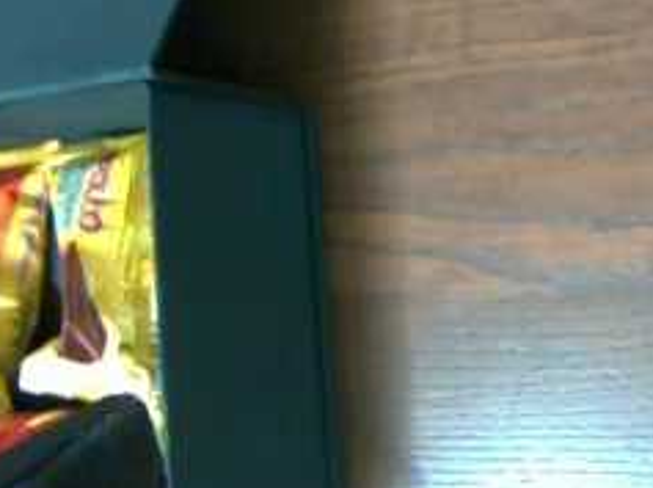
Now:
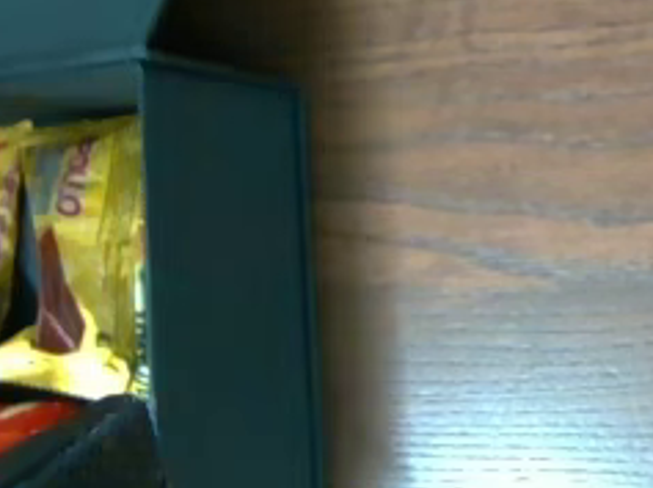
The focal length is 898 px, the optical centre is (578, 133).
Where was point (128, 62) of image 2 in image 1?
[136, 82]
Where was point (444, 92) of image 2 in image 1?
[446, 103]
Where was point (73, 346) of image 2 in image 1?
[96, 355]
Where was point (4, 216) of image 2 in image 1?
[32, 233]
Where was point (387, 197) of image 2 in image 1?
[393, 207]
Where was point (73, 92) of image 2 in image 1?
[89, 112]
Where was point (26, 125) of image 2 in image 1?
[53, 145]
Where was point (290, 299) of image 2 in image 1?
[301, 307]
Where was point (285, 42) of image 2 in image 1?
[293, 59]
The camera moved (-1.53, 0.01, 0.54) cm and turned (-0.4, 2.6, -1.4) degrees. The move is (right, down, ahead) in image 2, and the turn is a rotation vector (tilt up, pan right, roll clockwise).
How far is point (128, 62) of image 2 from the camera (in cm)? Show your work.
Match in image 1: (136, 82)
Lens distortion: small
Without the rotation = (136, 82) rotated by (0.4, -2.6, 1.4) degrees = (85, 63)
Disparity in x = 85 − 128 = -43 px
Pixels from centre = 85 − 578 = -493 px
Depth = (focal length × move right − pixels from centre × move ahead) ÷ disparity = (898 × (-1.53) − (-493) × 0.54) ÷ (-43) = (-1373.94 − (-266.22)) ÷ (-43) = -1107.72 ÷ (-43) = 25.8 cm
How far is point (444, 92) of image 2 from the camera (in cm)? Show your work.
Match in image 1: (446, 103)
Lens distortion: small
Without the rotation = (446, 103) rotated by (0.4, -2.6, 1.4) degrees = (405, 93)
Disparity in x = 405 − 444 = -39 px
Pixels from centre = 405 − 578 = -173 px
Depth = (focal length × move right − pixels from centre × move ahead) ÷ disparity = (898 × (-1.53) − (-173) × 0.54) ÷ (-39) = (-1373.94 − (-93.42)) ÷ (-39) = -1280.52 ÷ (-39) = 32.8 cm
